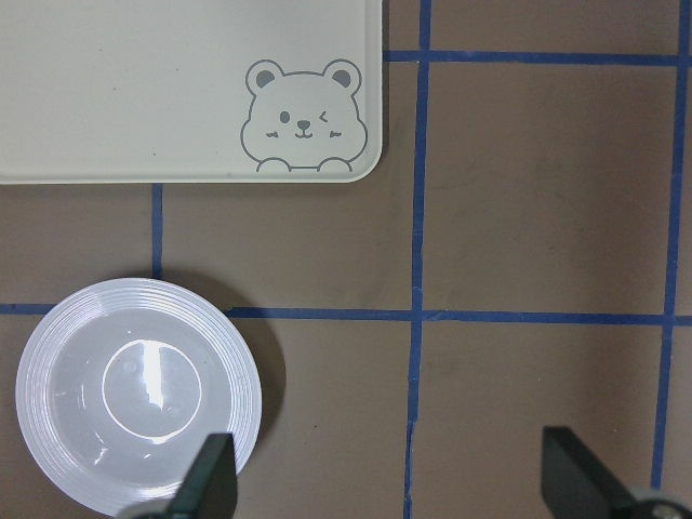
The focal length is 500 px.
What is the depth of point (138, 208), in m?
0.47
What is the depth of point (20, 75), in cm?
45.9
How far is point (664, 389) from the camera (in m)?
0.48
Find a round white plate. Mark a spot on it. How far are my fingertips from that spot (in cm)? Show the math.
Where the fingertips would meet: at (385, 440), depth: about 16.0 cm
Round white plate: at (135, 370), depth: about 47.2 cm
Ahead = object depth - fingertip depth = 47.2 - 16.0 = 31.2 cm
Right of the fingertips: about -21.1 cm
Down from the fingertips: about 4.7 cm
Straight-line distance = sqrt(ahead^2 + right^2 + down^2) = sqrt(31.2^2 + (-21.1)^2 + 4.7^2) = 38.0 cm
